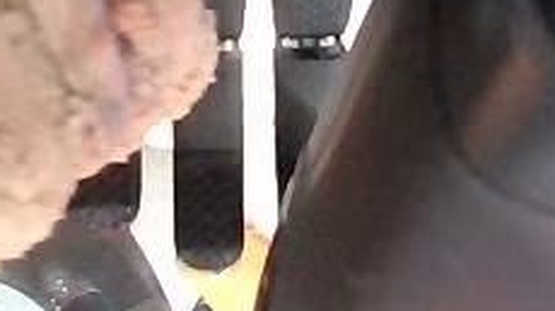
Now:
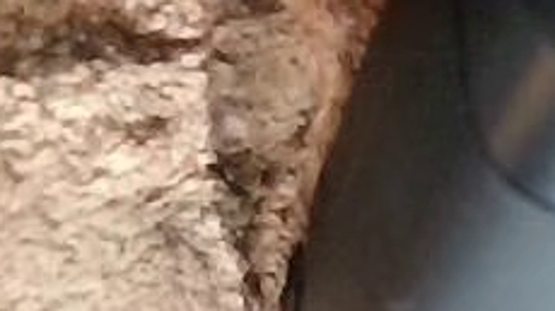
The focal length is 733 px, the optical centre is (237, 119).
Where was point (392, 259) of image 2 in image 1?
on the gripper
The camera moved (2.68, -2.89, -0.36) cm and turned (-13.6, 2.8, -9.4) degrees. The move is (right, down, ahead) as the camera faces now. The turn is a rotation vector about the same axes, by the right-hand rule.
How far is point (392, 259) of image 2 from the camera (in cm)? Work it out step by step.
Match in image 1: it moves with the camera, so can't triangulate
Estimated depth ≈ 7.1 cm
